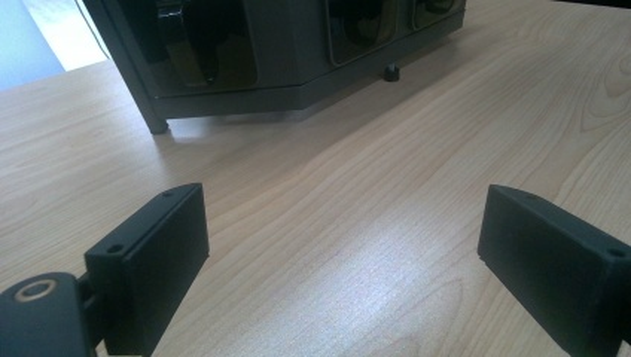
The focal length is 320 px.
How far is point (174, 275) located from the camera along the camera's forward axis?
0.254 ft

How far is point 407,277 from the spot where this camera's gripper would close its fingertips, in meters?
0.064

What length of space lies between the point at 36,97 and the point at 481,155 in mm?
436

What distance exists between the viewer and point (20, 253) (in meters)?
0.179

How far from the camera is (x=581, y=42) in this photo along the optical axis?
13.71 inches

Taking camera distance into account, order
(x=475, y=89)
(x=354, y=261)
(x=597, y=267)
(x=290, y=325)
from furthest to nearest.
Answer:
(x=475, y=89) > (x=354, y=261) > (x=290, y=325) > (x=597, y=267)

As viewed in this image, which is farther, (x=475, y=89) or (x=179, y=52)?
(x=475, y=89)

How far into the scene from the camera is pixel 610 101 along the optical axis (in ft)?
0.829

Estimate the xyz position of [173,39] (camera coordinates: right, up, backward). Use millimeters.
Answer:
(-85, 84, -193)

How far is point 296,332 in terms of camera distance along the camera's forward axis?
136 millimetres

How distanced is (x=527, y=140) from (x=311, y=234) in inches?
6.60

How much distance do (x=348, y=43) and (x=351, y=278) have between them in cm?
17.7

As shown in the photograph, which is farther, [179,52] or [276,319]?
[179,52]

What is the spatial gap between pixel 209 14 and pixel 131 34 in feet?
0.191

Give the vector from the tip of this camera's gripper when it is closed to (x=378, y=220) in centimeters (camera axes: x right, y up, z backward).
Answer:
(2.6, -1.6, -6.6)

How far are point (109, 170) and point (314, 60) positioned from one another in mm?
170

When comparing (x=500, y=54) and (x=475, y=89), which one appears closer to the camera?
(x=475, y=89)

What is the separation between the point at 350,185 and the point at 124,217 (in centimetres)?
14.0

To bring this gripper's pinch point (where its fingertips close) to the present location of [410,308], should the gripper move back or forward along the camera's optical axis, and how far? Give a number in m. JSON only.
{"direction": "forward", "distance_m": 0.027}

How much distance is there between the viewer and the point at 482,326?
13.2 centimetres

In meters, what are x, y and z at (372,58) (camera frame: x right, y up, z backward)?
(0.050, 0.104, -0.279)

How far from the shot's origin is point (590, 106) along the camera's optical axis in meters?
0.251

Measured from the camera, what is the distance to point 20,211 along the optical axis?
0.206 meters

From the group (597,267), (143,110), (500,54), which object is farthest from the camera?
(500,54)

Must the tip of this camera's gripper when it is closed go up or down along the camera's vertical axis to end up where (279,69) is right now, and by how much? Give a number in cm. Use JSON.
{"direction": "up", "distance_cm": 8.4}

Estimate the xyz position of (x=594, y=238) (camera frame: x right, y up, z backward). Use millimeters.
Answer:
(57, -12, -66)

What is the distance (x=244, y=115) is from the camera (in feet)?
0.926
